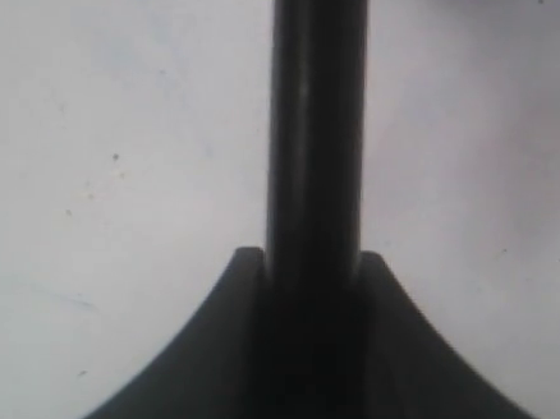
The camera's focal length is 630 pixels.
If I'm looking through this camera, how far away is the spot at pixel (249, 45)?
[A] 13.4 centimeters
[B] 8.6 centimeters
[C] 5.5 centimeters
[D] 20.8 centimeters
A
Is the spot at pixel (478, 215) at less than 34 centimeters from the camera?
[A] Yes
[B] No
A
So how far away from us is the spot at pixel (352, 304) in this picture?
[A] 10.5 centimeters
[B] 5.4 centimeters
A
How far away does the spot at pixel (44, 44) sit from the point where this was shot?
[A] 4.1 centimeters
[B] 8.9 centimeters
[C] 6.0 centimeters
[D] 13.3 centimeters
D
